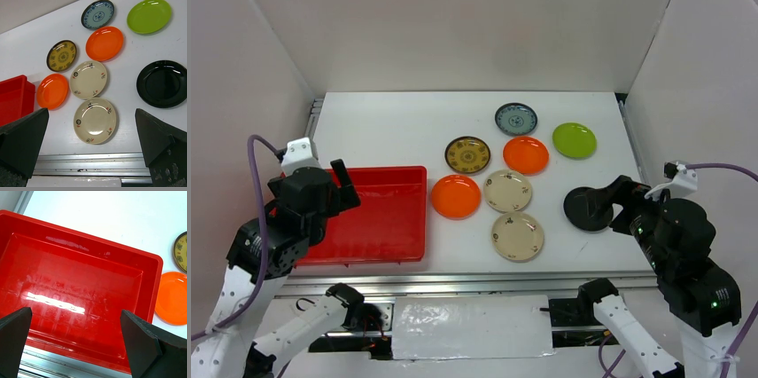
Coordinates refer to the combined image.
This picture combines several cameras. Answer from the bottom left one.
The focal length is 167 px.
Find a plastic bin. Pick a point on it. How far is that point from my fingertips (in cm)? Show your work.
Where the fingertips would meet: at (74, 312), depth ≈ 14.9 cm
Plastic bin: at (73, 284), depth ≈ 45.2 cm
Ahead = object depth - fingertip depth = 45.2 - 14.9 = 30.3 cm
Right of the fingertips ≈ -1.5 cm
Down from the fingertips ≈ -4.2 cm
Total distance = sqrt(ahead^2 + right^2 + down^2) = sqrt(30.3^2 + (-1.5)^2 + (-4.2)^2) = 30.6 cm
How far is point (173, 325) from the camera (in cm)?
45.4
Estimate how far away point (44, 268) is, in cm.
45.6
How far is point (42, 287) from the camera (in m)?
0.445
